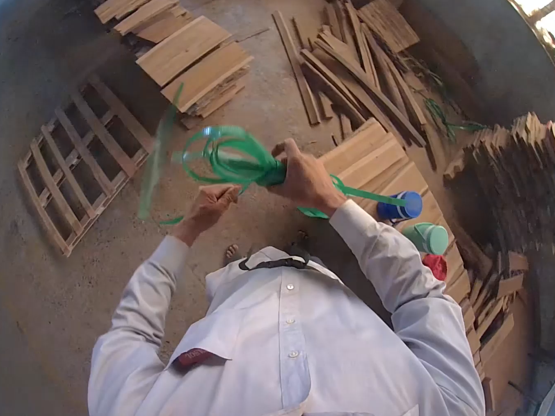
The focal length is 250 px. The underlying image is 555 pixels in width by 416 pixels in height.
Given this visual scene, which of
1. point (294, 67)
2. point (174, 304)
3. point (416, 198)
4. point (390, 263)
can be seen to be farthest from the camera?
point (294, 67)

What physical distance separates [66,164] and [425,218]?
8.151 ft

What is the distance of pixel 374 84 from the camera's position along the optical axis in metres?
1.625

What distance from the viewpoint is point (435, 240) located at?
1008mm

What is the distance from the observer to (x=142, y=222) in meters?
1.407

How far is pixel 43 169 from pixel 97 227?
2.586 ft

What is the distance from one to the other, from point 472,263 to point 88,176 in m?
2.896

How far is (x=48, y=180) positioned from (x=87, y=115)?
0.587 metres

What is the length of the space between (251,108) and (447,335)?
1.628m

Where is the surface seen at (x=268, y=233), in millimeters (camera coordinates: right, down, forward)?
(-56, 154, 1520)

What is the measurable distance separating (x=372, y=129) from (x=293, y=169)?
1.095 metres

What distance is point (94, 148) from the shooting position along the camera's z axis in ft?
4.511

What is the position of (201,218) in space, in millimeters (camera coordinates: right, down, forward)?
(-150, 21, 480)

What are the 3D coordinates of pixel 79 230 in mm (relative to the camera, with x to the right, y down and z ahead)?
(-1338, 126, 1308)

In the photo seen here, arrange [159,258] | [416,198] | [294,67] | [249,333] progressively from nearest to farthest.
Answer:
[249,333]
[159,258]
[416,198]
[294,67]

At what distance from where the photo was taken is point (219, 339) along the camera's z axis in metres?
0.257

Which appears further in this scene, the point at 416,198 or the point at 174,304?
the point at 174,304

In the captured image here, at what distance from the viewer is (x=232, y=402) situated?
6.84 inches

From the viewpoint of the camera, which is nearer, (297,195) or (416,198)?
(297,195)

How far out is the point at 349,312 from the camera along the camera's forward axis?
35.2 cm

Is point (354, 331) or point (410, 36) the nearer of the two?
point (354, 331)

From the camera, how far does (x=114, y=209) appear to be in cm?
136.3

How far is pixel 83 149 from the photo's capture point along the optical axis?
136.4cm
